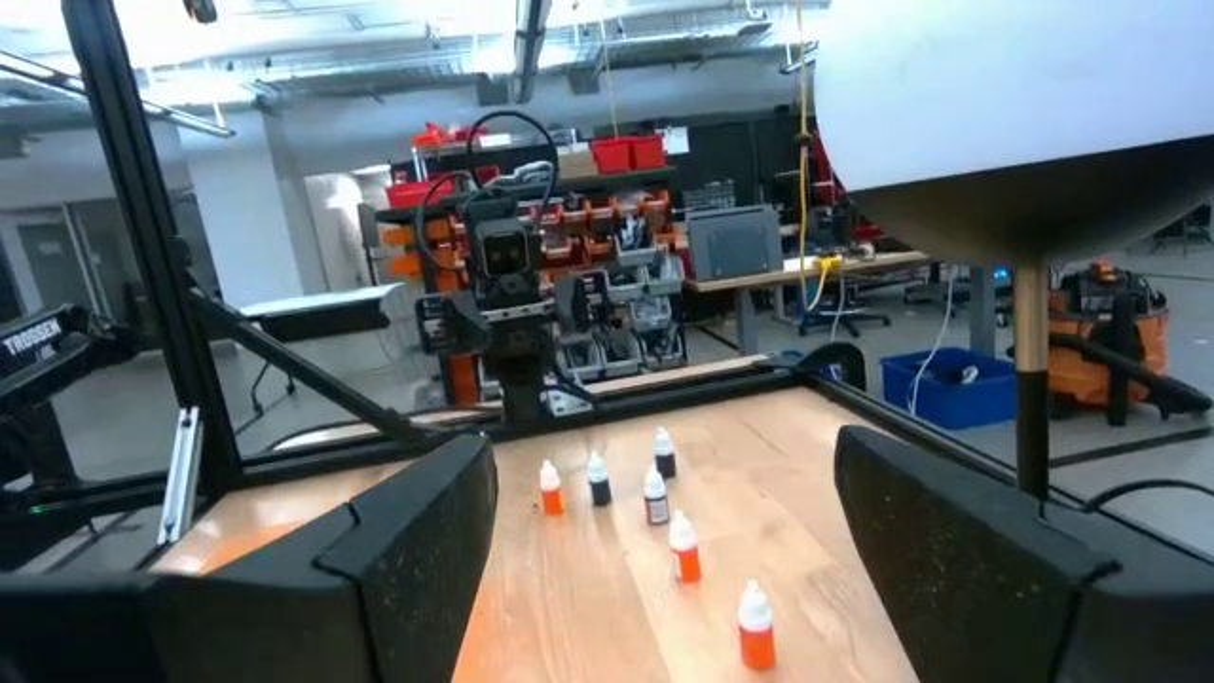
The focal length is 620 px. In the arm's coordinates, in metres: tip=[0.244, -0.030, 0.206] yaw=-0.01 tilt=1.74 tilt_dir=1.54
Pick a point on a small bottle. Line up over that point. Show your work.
Small bottle: pixel (685, 547)
Where the gripper would land: below the picture
Error right in the picture ≈ 0.015 m
Error up in the picture ≈ 0.293 m
Picture right, in the arm's axes = (cos(yaw), sin(yaw)) = (cos(-0.01), sin(-0.01)) = (1.000, -0.010)
Picture up, in the arm's axes = (-sin(yaw), cos(yaw)) = (0.010, 1.000)
Move = error right × picture right + error up × picture up = 0.015 × (1.000, -0.010) + 0.293 × (0.010, 1.000) = (0.018, 0.293) m
New position = tip + move = (0.244, -0.030) + (0.018, 0.293) = (0.262, 0.263) m
Distance to move = √(0.018² + 0.293²) = 0.294 m
Lined up to begin with (within 0.02 m)? 0.294 ≥ 0.02, so no
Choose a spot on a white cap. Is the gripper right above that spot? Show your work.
White cap: pixel (755, 619)
Where the gripper would land: below the picture
Error right in the picture ≈ 0.044 m
Error up in the picture ≈ 0.200 m
Picture right, in the arm's axes = (cos(yaw), sin(yaw)) = (cos(-0.01), sin(-0.01)) = (1.000, -0.010)
Picture up, in the arm's axes = (-sin(yaw), cos(yaw)) = (0.010, 1.000)
Move = error right × picture right + error up × picture up = 0.044 × (1.000, -0.010) + 0.200 × (0.010, 1.000) = (0.046, 0.200) m
New position = tip + move = (0.244, -0.030) + (0.046, 0.200) = (0.290, 0.170) m
Distance to move = √(0.046² + 0.200²) = 0.205 m
Lined up (within 0.02 m)? 0.205 ≥ 0.02, so no
